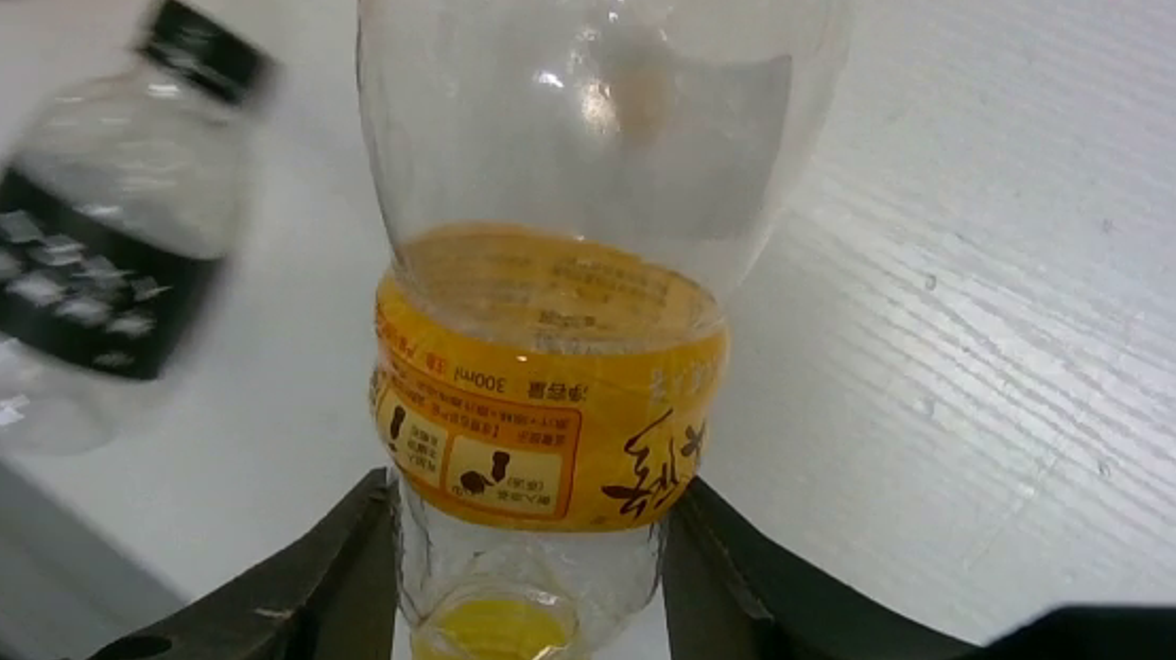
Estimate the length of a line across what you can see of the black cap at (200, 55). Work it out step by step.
Actual size ≈ 1.7 cm
Opposite edges: (185, 79), (219, 25)
Apparent size = √((219 − 185)² + (79 − 25)²) = 64 px
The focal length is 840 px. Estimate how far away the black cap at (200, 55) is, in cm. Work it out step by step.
Distance from the camera = focal length × actual size ÷ apparent size = 840 × 1.7 ÷ 64 = 22.3 cm
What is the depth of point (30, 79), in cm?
28.3
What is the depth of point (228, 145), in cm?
24.7
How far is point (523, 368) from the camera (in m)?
0.11
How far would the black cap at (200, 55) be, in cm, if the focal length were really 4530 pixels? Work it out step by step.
Distance from the camera = focal length × actual size ÷ apparent size = 4530 × 1.7 ÷ 64 = 120.3 cm
